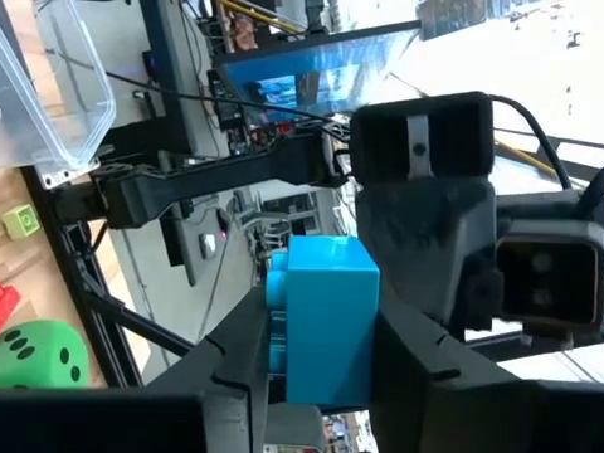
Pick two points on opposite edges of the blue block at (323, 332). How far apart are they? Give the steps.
Actual size ≈ 4.1 cm
Endpoints: (323, 237), (323, 404)
Apparent size = 404 − 237 = 167 px
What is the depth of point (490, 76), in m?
2.837
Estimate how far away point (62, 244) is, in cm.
57.0
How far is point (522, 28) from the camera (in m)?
2.640
